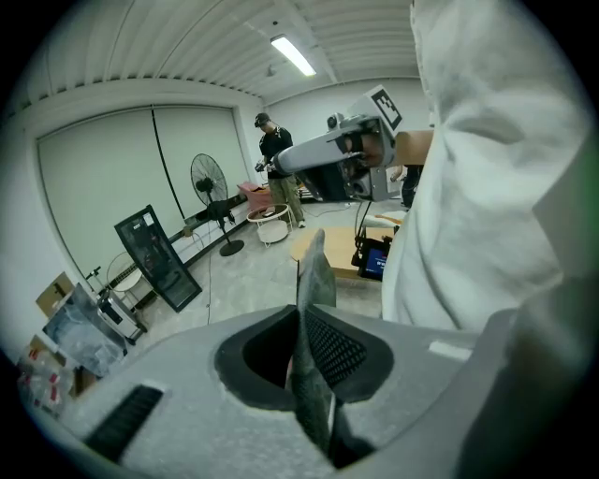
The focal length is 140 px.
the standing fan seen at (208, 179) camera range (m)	1.63
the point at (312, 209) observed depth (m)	2.97
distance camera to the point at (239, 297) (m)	1.28
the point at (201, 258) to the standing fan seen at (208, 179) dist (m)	1.27
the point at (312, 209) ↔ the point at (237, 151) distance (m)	2.19
